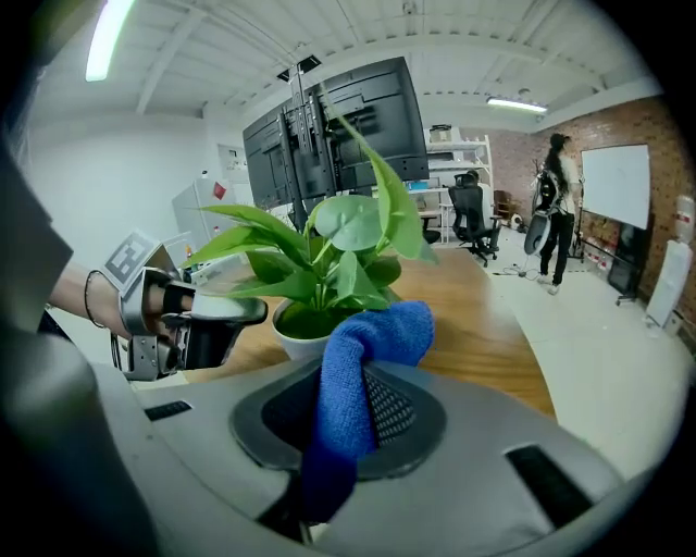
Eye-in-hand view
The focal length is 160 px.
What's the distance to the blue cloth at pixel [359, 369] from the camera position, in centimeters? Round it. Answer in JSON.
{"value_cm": 9}
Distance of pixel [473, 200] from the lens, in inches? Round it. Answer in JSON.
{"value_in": 62}
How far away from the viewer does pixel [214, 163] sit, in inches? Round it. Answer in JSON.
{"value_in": 62}
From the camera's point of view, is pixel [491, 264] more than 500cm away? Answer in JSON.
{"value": false}
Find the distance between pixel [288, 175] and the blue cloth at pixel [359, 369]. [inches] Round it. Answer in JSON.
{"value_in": 38}
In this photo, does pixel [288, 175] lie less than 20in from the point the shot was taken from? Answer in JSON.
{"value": false}
